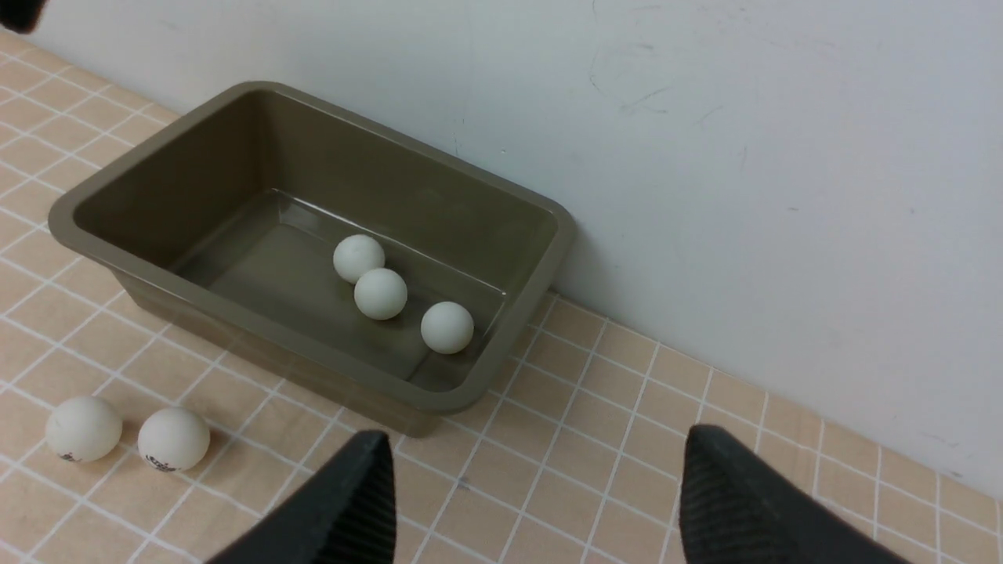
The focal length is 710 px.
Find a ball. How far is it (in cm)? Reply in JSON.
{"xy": [85, 420], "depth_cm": 42.5}
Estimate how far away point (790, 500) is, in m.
0.090
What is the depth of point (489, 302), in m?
0.604
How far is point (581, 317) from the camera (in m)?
0.614
